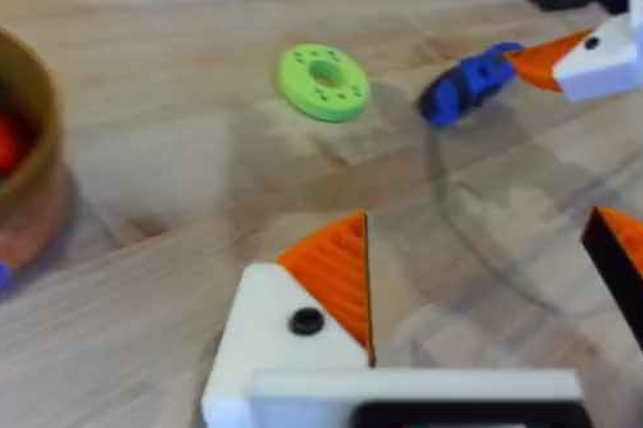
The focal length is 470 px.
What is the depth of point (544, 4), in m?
0.776
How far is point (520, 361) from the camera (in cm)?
37.4
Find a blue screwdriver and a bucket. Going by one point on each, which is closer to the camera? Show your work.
Blue screwdriver: at (469, 84), depth ~ 50.5 cm
Bucket: at (26, 208), depth ~ 22.7 cm
Comparison: 22.7 < 50.5
Closer to the camera: bucket
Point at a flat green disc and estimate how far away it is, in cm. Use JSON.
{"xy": [326, 79], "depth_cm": 47.0}
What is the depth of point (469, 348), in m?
0.362
